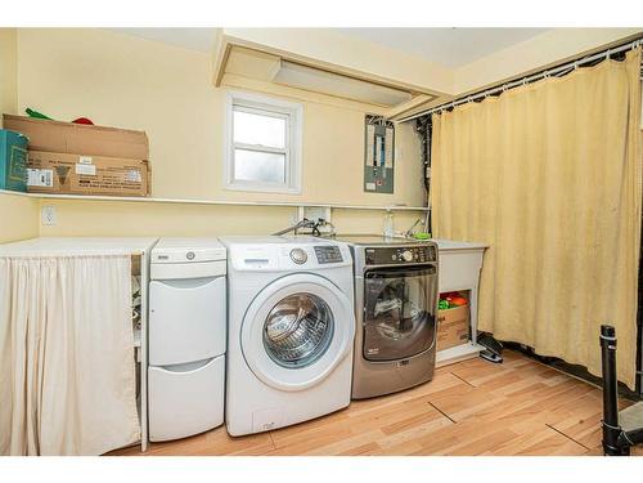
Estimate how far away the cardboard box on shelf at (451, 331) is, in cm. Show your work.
Opposite edges: (453, 307), (453, 347)
True size ≈ 30.4 cm
Size in pixels = 347 − 307 = 40 px
Focal length ≈ 300 px
Depth = focal length × true size / size in pixels = 300 × 30.4 / 40 = 228.0 cm
